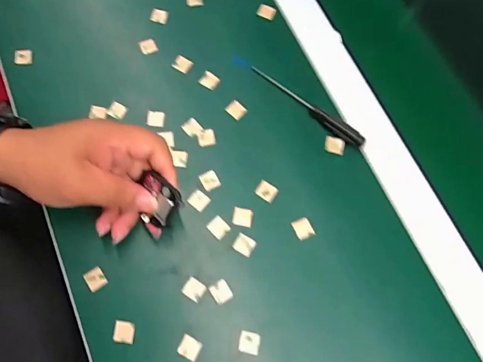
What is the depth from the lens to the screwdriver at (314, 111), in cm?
38.7
